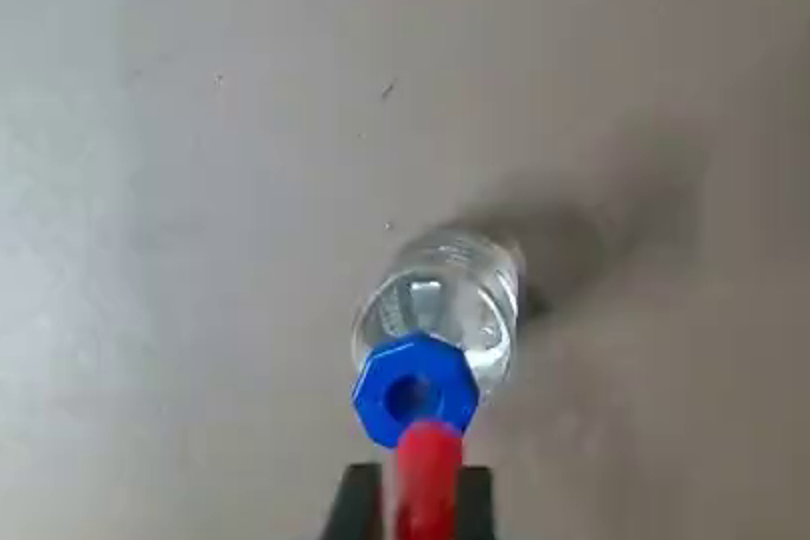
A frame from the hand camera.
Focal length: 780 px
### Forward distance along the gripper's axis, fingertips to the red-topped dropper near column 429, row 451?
Looks like 0.4 inches.

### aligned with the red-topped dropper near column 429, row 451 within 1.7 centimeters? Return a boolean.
true

